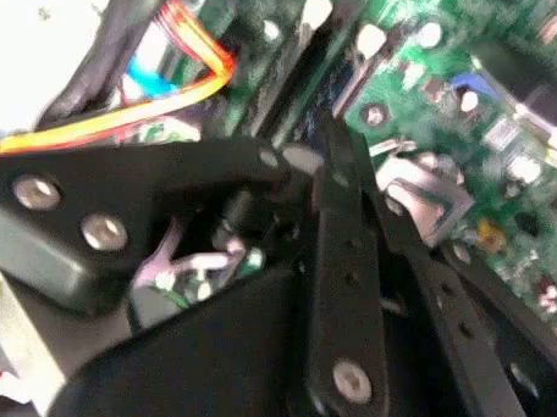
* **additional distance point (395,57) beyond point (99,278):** 0.11 m
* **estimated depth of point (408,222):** 0.12 m
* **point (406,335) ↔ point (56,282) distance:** 0.06 m
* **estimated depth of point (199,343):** 0.07 m
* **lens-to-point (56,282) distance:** 0.07 m
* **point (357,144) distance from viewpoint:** 0.15 m
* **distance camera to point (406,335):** 0.09 m
